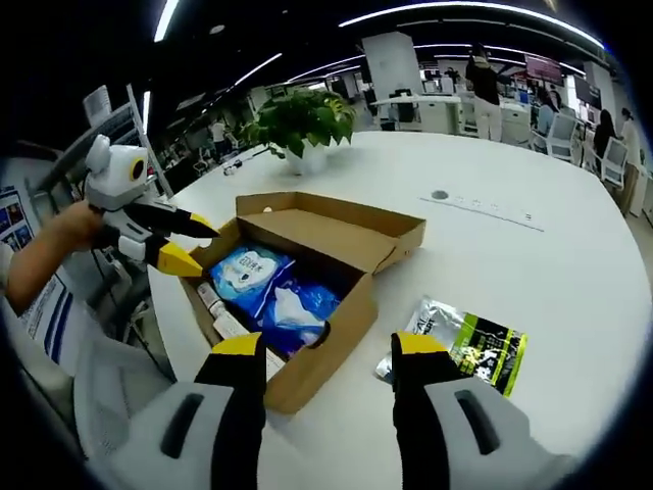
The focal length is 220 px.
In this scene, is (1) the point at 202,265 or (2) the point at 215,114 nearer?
(1) the point at 202,265

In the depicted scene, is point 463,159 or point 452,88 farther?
point 452,88

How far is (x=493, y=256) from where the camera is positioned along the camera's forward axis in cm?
26.4

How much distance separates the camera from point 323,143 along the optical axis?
0.62 m

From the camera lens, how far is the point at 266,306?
9.63 inches

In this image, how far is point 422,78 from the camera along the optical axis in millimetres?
3772

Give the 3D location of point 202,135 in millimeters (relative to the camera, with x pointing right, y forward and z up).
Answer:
(-3655, 4958, 3101)

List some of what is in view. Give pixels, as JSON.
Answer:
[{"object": "white printed slip", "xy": [219, 316]}]

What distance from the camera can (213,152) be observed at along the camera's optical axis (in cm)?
496.9

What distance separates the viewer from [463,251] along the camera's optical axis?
0.29 meters

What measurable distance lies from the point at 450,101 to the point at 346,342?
3.26 meters

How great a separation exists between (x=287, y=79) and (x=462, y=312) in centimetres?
689.9

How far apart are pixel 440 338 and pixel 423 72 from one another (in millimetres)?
5957

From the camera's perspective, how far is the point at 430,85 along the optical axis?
3722mm

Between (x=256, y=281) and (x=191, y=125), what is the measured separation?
22.177ft

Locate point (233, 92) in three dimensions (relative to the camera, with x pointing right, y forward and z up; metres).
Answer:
(-2.785, 4.772, 4.393)

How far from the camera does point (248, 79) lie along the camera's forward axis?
4.75 metres

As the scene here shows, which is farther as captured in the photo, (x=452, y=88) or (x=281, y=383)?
(x=452, y=88)
